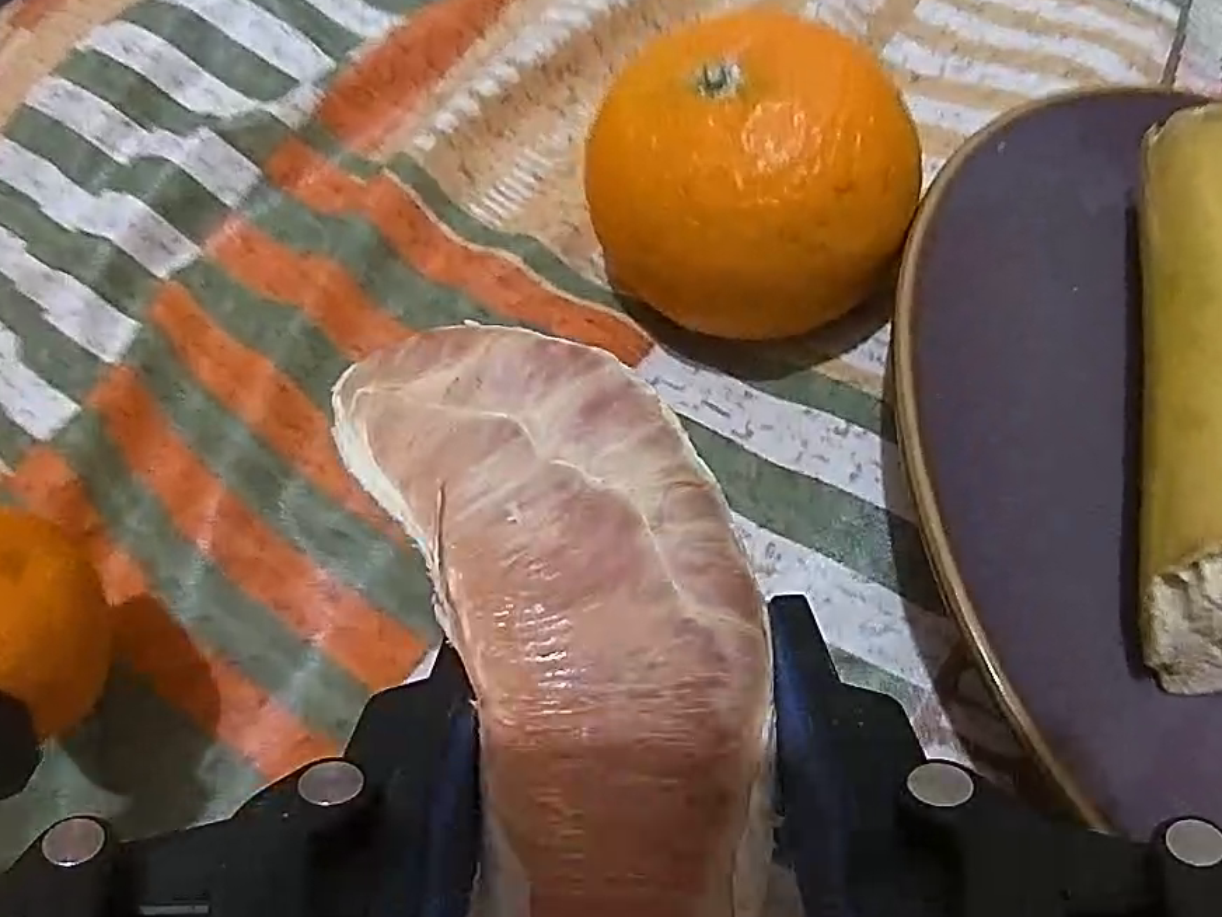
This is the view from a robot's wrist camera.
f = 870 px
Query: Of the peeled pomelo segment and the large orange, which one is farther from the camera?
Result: The large orange
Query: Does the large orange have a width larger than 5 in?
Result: No
